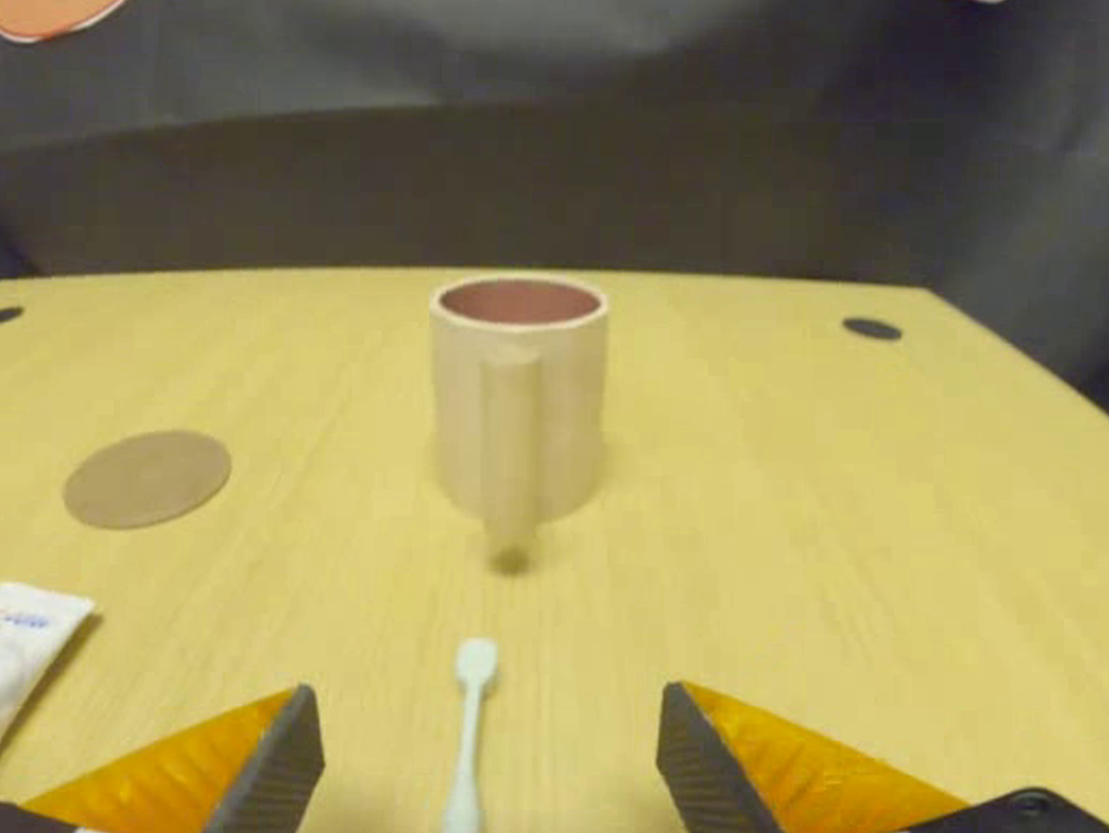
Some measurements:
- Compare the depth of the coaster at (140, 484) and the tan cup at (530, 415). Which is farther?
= coaster
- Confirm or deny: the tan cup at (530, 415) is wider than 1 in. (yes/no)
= yes
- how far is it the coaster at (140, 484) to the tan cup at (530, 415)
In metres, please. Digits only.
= 0.215
